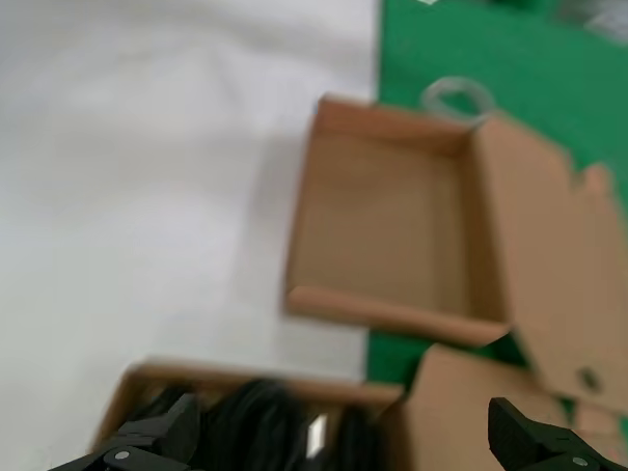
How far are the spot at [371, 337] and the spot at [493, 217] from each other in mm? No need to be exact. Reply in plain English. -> I get 170 mm.
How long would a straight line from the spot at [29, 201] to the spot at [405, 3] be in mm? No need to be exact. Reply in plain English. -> Roughly 648 mm.
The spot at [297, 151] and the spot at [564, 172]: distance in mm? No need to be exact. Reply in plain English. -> About 338 mm, straight-line.
